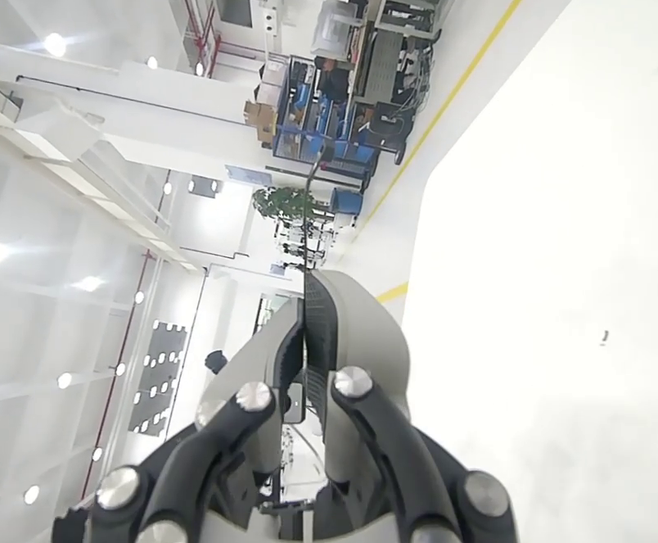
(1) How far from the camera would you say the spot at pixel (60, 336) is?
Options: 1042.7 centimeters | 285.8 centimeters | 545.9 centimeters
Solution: 545.9 centimeters
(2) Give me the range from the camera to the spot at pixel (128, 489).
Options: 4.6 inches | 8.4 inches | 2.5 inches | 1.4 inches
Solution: 2.5 inches
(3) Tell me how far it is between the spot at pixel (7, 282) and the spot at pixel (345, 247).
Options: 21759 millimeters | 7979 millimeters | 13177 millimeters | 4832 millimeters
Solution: 4832 millimeters
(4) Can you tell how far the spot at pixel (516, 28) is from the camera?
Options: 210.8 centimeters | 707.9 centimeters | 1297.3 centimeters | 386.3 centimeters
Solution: 210.8 centimeters
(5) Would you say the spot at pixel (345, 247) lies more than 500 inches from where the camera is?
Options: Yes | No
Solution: No
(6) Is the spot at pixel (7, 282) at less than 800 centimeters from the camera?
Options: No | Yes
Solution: Yes
